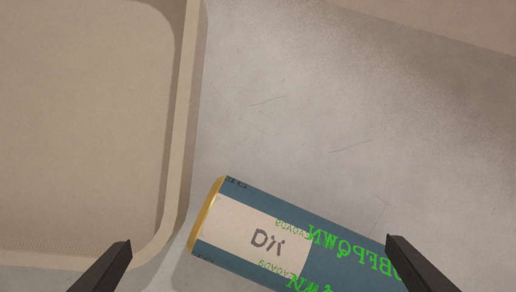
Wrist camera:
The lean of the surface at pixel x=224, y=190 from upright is 44 deg.
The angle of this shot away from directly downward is 3 deg.
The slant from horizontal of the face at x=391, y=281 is 25 deg.
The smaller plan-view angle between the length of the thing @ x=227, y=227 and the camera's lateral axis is 24 deg.
